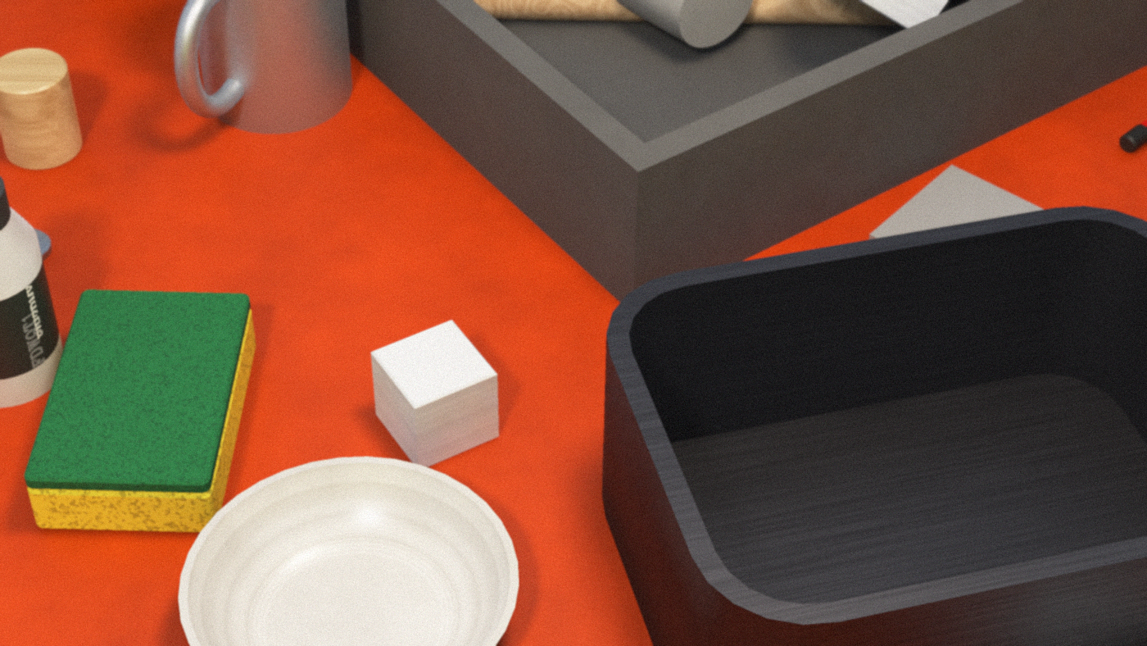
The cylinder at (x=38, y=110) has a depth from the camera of eighty-seven centimetres.
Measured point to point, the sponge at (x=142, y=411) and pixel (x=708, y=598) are twenty-four centimetres apart.
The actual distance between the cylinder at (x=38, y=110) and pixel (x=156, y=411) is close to twenty centimetres.
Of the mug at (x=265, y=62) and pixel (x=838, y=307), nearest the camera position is pixel (x=838, y=307).
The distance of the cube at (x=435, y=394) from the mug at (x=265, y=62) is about twenty-two centimetres.
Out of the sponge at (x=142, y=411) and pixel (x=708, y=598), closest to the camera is pixel (x=708, y=598).
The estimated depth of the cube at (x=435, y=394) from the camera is seventy-three centimetres.
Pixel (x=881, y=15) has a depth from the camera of ninety-six centimetres.
